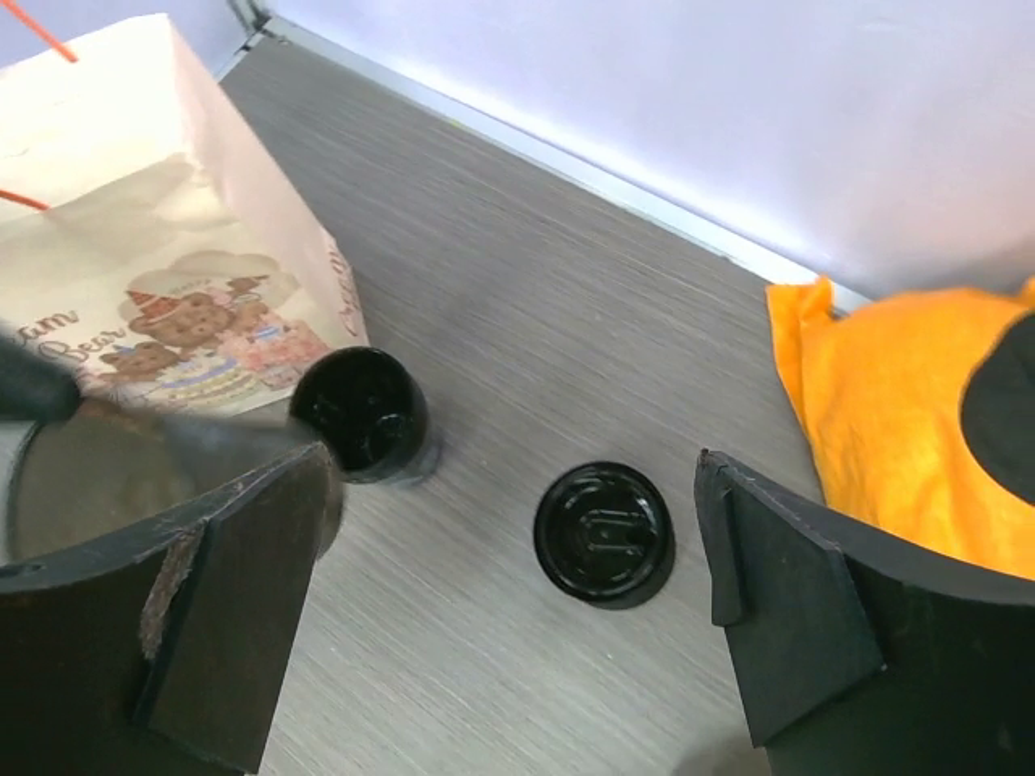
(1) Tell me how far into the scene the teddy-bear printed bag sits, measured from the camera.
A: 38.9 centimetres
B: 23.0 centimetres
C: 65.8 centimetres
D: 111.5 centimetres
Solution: A
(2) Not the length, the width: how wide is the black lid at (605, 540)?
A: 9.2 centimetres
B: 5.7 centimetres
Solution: A
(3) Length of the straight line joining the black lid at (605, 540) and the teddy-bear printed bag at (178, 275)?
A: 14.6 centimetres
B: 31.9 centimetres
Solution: B
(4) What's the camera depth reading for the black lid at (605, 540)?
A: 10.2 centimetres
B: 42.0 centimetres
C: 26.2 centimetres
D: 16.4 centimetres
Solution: B
